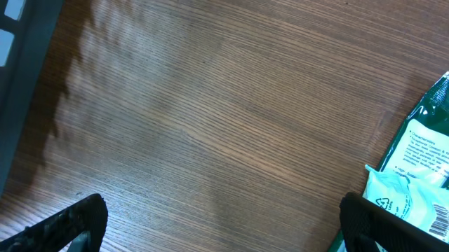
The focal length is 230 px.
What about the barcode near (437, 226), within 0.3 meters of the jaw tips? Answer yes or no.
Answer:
yes
